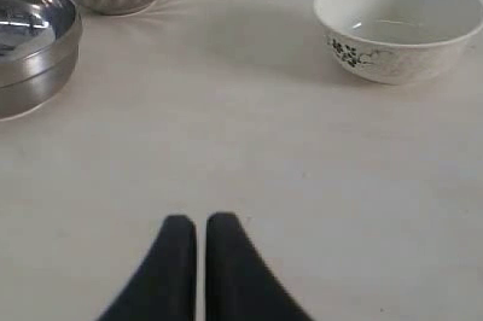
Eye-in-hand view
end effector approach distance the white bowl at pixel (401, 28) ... 39.8 centimetres
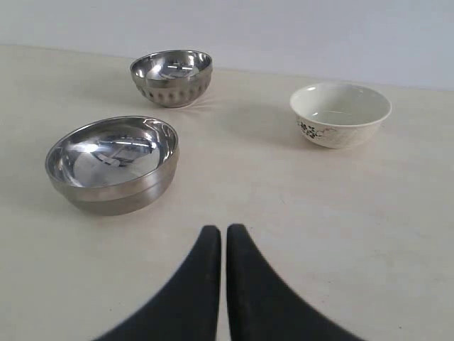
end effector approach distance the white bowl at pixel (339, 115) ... 40.0 centimetres
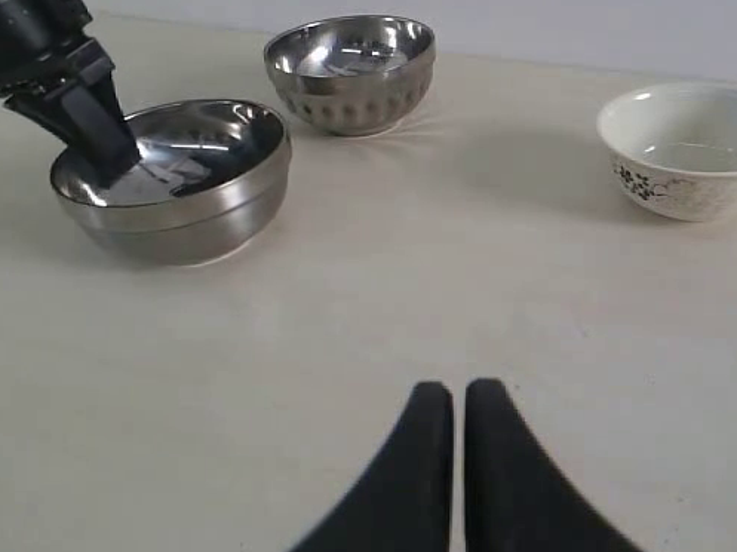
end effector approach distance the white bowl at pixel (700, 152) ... 40.0 centimetres
